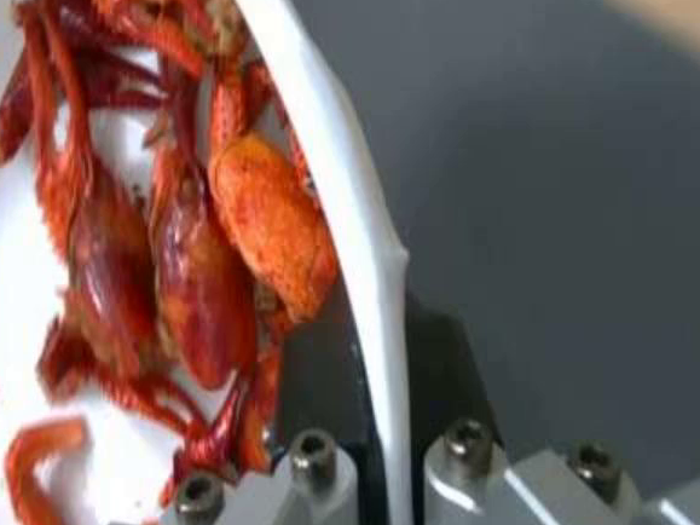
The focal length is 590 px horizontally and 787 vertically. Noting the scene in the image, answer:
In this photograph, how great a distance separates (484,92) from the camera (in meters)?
0.294

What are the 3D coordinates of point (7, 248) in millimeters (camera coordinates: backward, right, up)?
(-206, -124, 4)

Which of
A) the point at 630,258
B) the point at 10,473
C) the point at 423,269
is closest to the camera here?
the point at 10,473

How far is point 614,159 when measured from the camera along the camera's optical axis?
0.262 metres

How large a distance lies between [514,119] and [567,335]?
83mm

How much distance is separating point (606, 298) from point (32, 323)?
243 mm

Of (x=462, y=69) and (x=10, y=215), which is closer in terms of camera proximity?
(x=10, y=215)

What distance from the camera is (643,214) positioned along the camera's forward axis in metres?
0.260

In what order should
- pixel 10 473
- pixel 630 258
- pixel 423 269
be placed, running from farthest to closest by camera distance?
pixel 423 269
pixel 630 258
pixel 10 473

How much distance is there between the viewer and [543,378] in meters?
0.308

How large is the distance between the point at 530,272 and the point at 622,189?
0.177ft

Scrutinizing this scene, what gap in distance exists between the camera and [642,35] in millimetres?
244

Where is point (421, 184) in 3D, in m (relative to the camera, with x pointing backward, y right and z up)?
(-0.330, 0.039, 0.032)

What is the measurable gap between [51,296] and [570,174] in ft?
0.730

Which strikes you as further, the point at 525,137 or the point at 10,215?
the point at 525,137

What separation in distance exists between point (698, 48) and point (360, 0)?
166 mm

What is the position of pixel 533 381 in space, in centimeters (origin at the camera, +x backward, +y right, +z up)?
(-31.2, 9.4, -4.6)

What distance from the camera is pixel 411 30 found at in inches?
12.29

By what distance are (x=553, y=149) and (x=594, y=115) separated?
2.2 cm

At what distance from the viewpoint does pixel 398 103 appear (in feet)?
1.075

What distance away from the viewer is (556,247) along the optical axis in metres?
0.288

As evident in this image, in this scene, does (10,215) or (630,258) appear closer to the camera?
(10,215)

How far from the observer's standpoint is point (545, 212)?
288mm
